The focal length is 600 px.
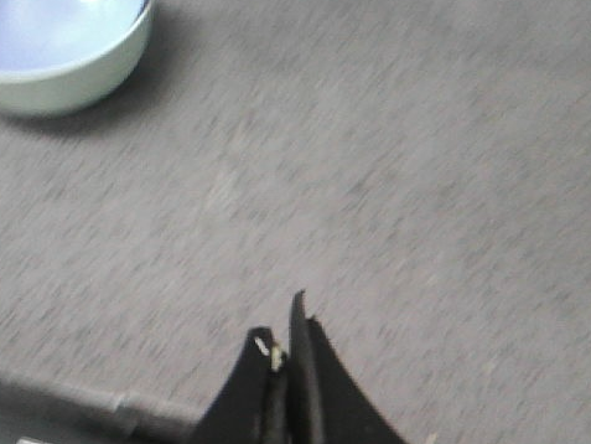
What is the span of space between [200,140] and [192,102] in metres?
0.03

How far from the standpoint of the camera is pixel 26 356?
0.29 meters

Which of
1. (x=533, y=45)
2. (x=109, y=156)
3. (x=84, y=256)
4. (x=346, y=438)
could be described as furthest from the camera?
(x=533, y=45)

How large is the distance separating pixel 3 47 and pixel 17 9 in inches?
1.26

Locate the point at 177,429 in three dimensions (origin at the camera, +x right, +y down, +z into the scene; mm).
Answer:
(-53, 93, 274)

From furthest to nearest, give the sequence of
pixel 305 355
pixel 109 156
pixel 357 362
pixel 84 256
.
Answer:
pixel 109 156
pixel 84 256
pixel 357 362
pixel 305 355

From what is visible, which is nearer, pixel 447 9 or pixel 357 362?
pixel 357 362

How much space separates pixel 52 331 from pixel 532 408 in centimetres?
22.7

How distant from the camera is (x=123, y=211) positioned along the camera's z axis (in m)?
0.34

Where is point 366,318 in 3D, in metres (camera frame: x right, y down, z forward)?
(0.035, 0.047, 0.302)

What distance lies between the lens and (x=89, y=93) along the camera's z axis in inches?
13.66

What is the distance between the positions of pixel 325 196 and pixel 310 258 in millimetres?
42

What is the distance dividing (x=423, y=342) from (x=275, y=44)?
234 mm

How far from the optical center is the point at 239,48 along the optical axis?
418mm

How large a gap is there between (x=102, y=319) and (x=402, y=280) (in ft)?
0.50

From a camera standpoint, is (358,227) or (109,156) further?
(109,156)

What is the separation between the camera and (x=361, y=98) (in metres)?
0.39

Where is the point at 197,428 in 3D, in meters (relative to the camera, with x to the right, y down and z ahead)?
(-0.013, 0.027, 0.081)

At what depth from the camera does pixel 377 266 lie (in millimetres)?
319

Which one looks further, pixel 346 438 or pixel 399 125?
pixel 399 125

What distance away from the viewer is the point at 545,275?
1.036 feet

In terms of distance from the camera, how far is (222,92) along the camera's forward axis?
394 millimetres

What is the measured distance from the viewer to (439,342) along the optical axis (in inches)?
11.59
